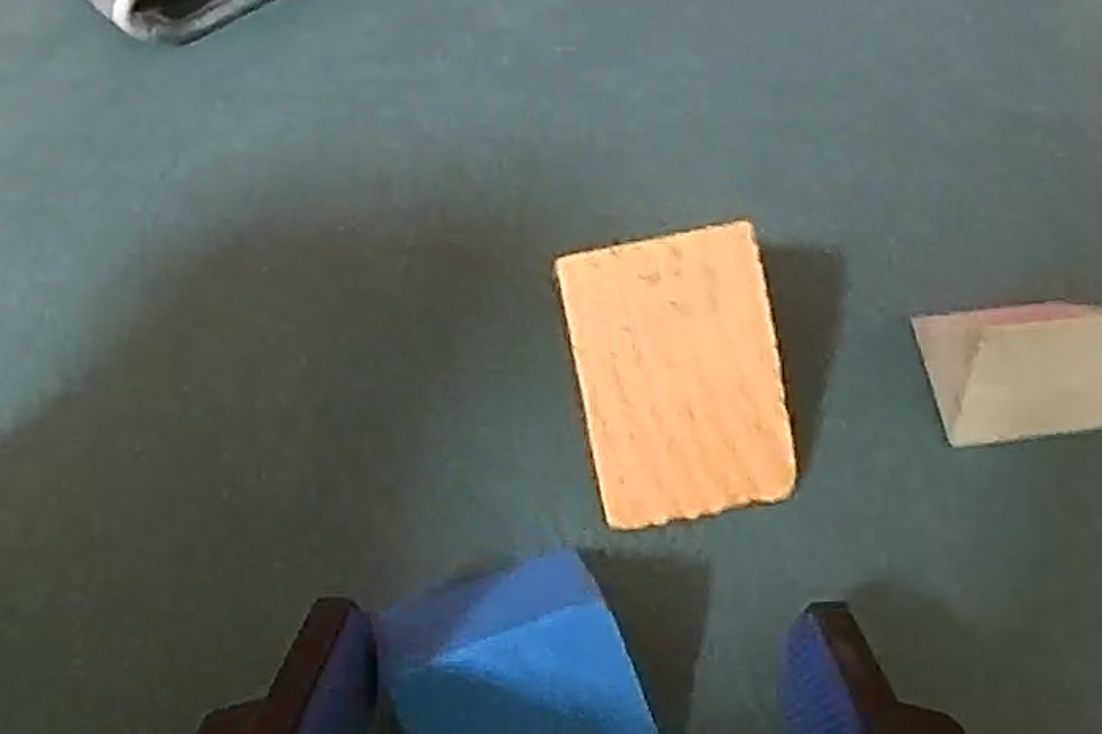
With the gripper opened to 0.06 m, will the brown wooden block at (671, 320) fit between the fingers?
Yes

Estimate the camera's range to the brown wooden block at (671, 320).
0.139 m

The blue block at (506, 676) is how far from the brown wooden block at (671, 320)?
0.056 m

What's the real length of the brown wooden block at (671, 320), longest dimension?
0.041 m

Can you tell how far the blue block at (506, 676) is from the camera?
0.112 m

